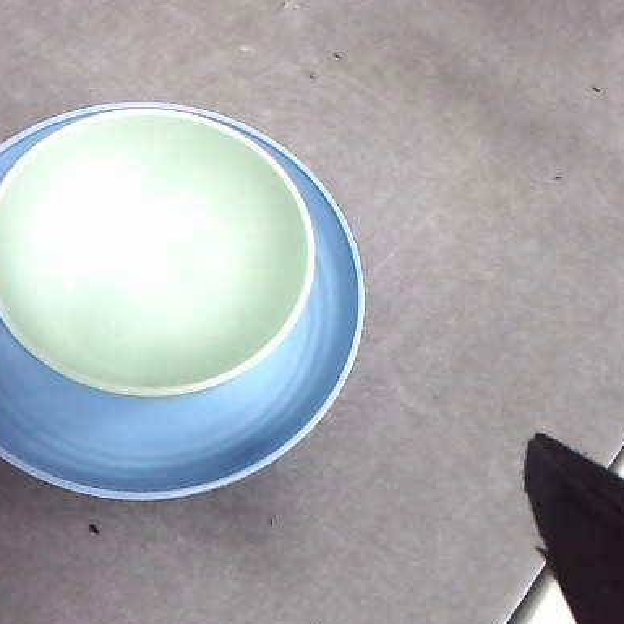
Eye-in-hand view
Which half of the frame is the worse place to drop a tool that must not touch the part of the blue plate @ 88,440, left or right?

left

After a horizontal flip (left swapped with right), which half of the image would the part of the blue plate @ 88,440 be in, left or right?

right

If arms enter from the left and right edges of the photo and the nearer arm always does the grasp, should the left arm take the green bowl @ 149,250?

yes

